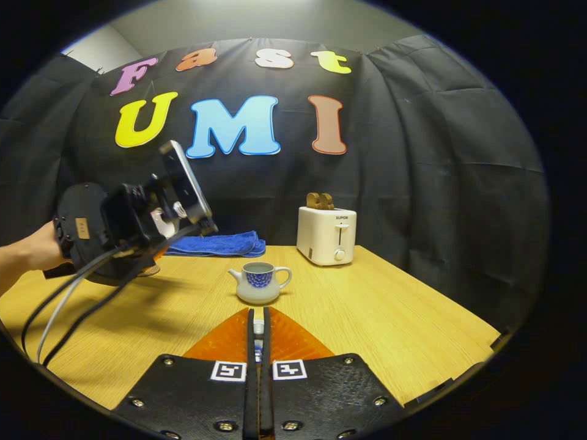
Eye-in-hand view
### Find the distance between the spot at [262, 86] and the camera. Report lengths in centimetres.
63.3

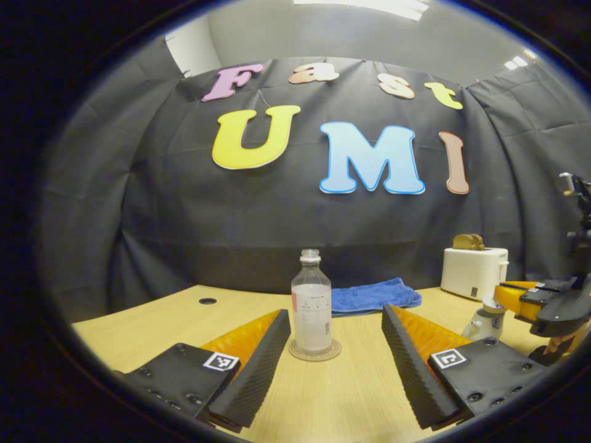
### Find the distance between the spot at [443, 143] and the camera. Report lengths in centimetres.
34.7

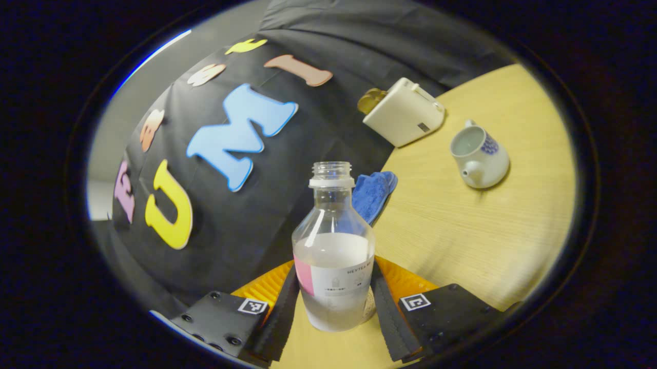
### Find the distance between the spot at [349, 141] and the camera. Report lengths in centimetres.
48.3

